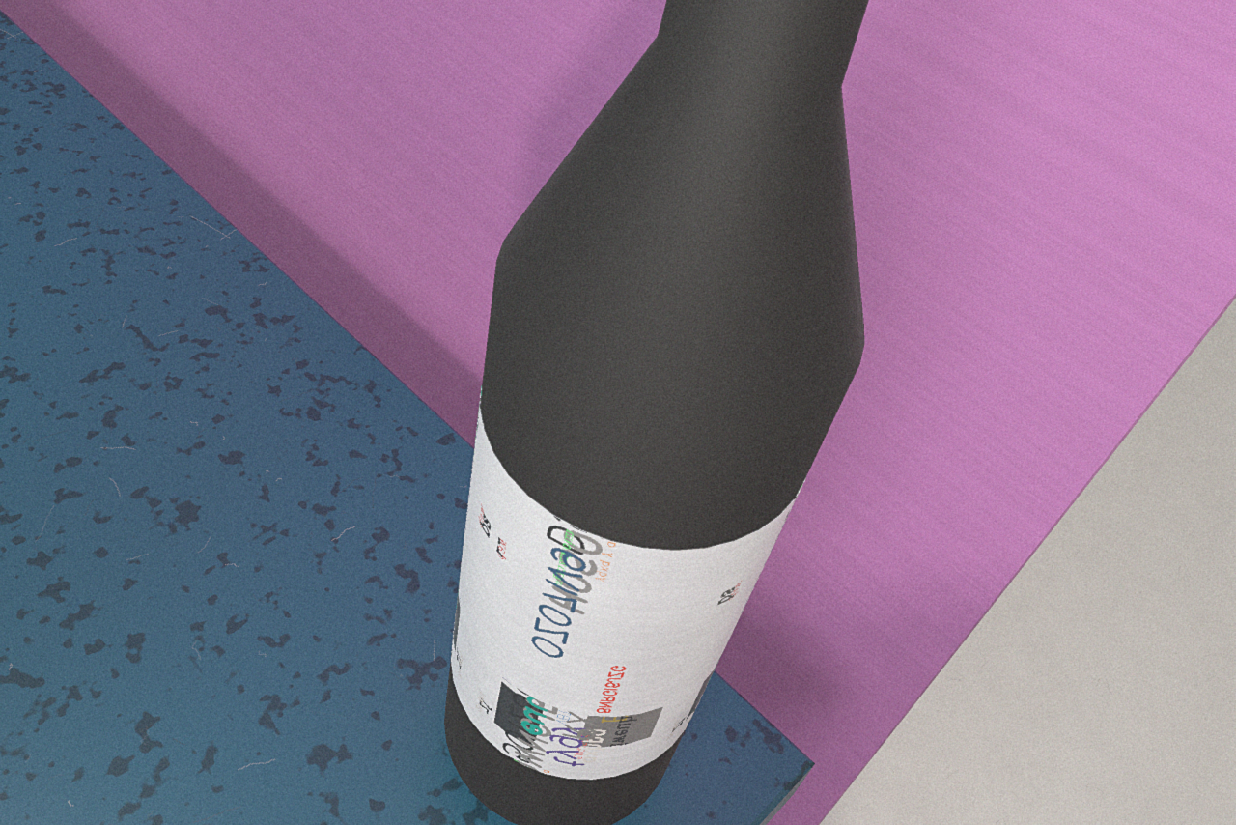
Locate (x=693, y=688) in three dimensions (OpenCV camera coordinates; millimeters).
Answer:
(20, 72, 276)

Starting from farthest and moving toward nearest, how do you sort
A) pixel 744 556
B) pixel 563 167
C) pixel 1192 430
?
pixel 1192 430 → pixel 744 556 → pixel 563 167

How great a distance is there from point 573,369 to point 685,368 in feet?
0.07

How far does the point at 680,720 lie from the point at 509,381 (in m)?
0.13

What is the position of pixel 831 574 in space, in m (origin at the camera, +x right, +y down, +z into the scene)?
(0.082, 0.062, 0.404)

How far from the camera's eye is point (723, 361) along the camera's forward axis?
183 millimetres

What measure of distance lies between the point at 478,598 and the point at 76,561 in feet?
0.58

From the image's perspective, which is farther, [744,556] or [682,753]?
[682,753]

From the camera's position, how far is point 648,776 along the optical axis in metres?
0.31

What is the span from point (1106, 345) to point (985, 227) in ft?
0.15

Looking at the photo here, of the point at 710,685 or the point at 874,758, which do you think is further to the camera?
the point at 874,758

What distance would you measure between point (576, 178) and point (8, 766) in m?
0.25

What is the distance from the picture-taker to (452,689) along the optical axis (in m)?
0.31

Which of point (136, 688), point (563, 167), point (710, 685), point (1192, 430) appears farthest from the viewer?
point (1192, 430)

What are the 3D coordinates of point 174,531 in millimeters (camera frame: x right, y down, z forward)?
(-155, 42, 370)

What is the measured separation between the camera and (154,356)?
42.3 cm

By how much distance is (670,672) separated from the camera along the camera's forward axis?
0.842 ft

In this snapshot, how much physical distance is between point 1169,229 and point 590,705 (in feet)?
0.60

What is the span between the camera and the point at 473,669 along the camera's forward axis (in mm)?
282

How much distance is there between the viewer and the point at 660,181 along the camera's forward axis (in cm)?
17.3

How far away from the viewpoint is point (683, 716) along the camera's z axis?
289 millimetres

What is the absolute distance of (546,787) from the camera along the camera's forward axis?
0.30m
